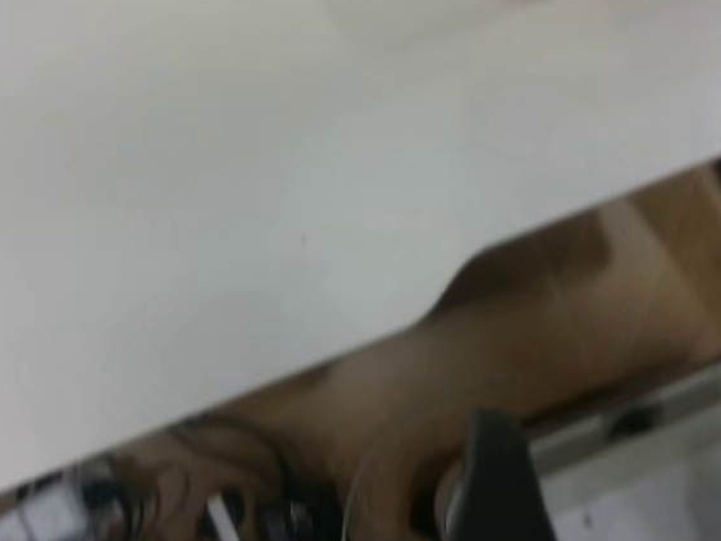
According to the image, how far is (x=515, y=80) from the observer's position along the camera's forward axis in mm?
442

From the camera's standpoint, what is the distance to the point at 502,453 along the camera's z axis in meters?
0.107

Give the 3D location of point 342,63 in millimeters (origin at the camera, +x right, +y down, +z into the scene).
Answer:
(-10, -115, 437)

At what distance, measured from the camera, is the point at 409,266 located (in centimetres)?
42.6

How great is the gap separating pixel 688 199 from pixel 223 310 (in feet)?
1.221

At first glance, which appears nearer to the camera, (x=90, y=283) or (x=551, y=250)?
(x=90, y=283)

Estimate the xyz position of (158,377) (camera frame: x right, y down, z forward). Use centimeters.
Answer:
(-10.5, 5.6, 41.1)

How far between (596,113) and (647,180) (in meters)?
0.047

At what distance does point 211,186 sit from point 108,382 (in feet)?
0.382

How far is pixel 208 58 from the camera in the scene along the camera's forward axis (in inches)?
17.04

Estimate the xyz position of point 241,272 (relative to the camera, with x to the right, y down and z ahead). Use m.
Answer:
(-0.064, 0.001, 0.421)

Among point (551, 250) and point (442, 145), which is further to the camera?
point (551, 250)

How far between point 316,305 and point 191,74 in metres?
0.143

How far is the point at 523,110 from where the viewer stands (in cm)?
44.0

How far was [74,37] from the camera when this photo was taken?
0.430 meters

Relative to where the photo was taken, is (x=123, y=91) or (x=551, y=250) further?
(x=551, y=250)

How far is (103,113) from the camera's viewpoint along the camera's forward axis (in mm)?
427

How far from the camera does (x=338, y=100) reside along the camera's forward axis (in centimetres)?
43.5

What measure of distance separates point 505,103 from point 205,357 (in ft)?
0.707

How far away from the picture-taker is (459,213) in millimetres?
431

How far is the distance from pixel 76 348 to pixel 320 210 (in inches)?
5.76
